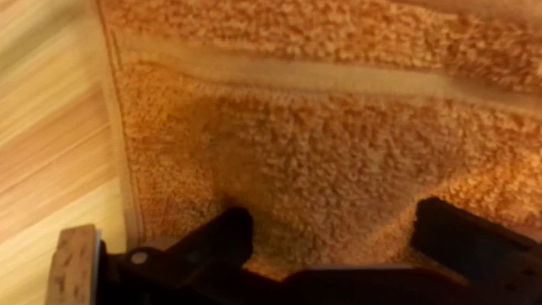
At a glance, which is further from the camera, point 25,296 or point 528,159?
point 25,296

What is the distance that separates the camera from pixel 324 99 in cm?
10.8

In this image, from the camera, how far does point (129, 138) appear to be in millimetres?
116

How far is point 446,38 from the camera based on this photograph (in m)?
0.102

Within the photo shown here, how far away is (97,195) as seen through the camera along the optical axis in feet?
0.420

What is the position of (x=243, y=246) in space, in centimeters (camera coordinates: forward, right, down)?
(12.3, -1.0, 3.4)

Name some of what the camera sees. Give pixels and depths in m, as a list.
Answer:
- orange towel (339, 147): 0.113 m

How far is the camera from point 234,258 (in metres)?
0.119

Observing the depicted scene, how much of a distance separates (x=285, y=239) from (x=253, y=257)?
0.015 m

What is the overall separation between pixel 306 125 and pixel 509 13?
65 mm

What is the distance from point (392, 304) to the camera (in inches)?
3.06

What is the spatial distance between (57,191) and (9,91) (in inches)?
1.55

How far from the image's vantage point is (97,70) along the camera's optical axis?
4.18 inches

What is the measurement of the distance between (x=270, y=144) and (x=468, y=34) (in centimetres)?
6.7

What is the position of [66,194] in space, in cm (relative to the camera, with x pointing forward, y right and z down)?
(12.8, -7.8, 1.6)

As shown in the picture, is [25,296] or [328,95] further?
[25,296]

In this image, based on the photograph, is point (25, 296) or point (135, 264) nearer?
point (135, 264)

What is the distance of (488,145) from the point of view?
11.3cm
